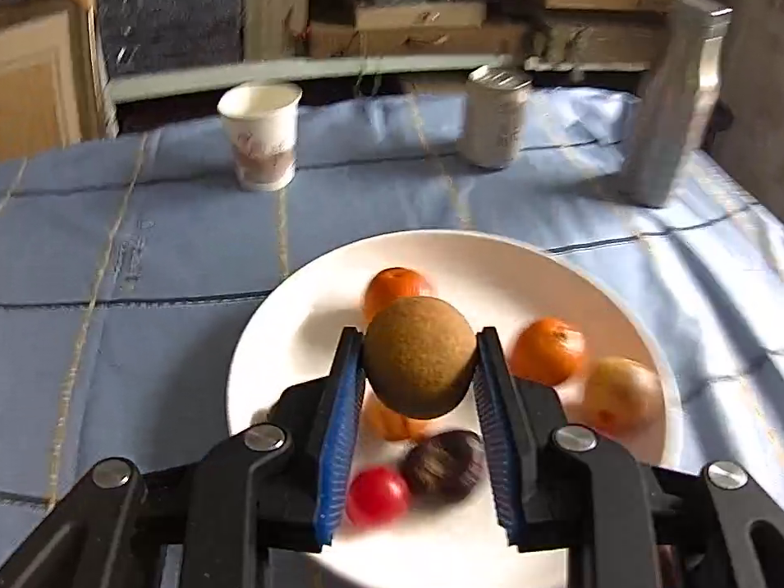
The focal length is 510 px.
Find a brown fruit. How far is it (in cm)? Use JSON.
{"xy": [419, 357], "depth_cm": 10.7}
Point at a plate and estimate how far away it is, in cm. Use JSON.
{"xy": [293, 335], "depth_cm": 30.4}
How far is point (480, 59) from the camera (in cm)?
137.1
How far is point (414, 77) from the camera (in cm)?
135.1
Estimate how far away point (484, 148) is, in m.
0.496
